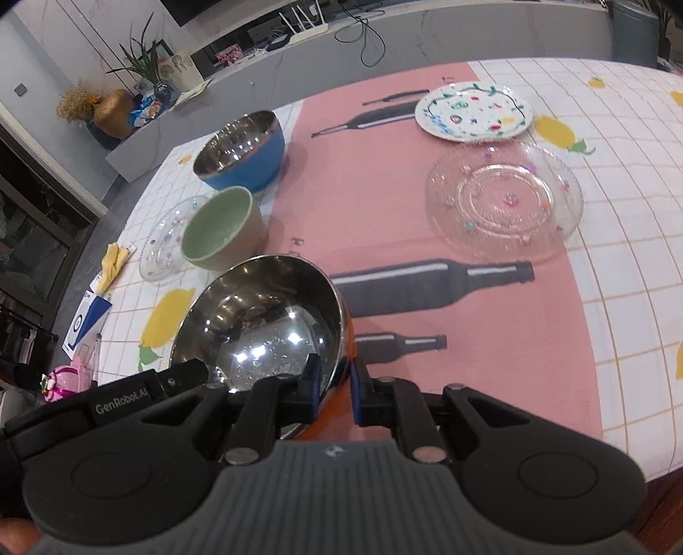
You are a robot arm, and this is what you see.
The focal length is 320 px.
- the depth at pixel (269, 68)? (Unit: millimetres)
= 1218
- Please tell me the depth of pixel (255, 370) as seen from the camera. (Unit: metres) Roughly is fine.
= 0.19
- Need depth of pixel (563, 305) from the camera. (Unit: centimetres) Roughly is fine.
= 19
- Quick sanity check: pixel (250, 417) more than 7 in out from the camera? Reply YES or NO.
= NO.
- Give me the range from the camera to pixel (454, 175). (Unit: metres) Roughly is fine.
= 0.28
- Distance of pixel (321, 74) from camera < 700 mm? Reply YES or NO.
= NO.
